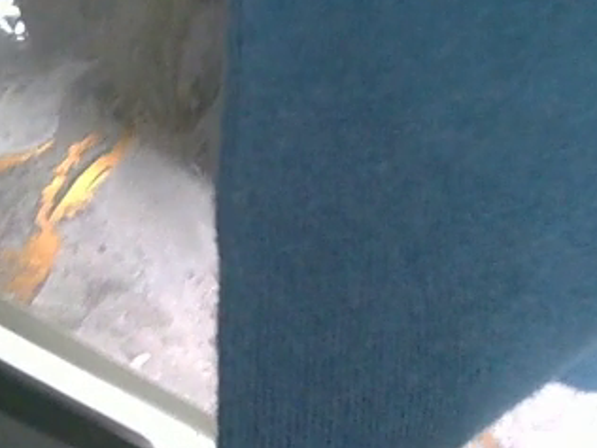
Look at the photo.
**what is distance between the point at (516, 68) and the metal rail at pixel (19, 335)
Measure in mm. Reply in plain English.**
Straight-line distance, the point at (516, 68) to the metal rail at pixel (19, 335): 99mm.

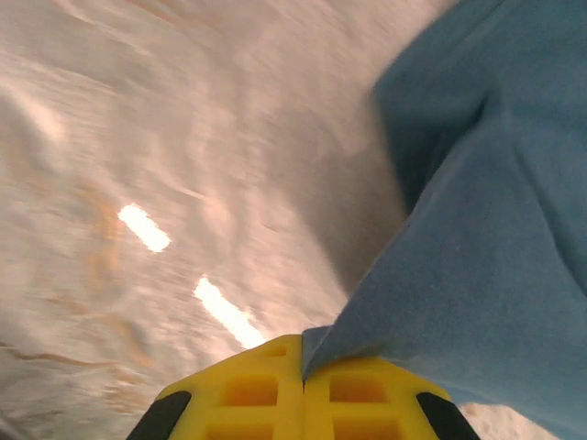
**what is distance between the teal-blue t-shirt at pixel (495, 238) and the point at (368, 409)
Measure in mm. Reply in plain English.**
Straight-line distance, the teal-blue t-shirt at pixel (495, 238) to the point at (368, 409): 135mm.

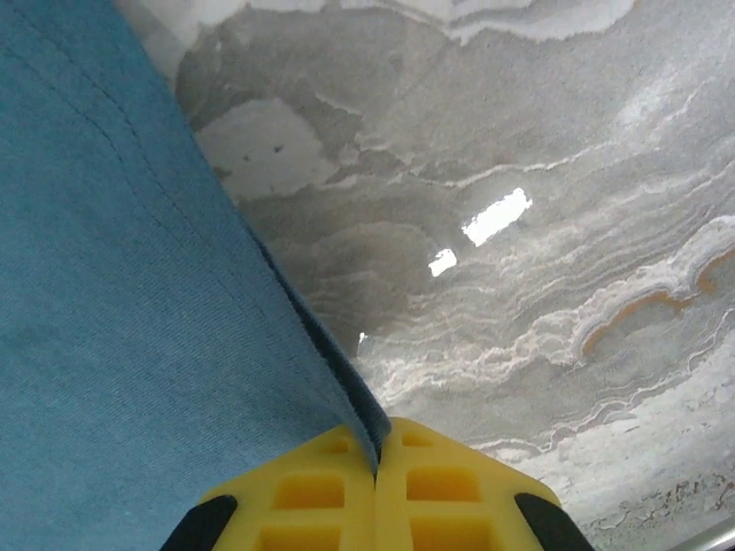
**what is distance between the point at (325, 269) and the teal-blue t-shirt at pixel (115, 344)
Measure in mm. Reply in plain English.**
Straight-line distance, the point at (325, 269) to the teal-blue t-shirt at pixel (115, 344): 53mm.

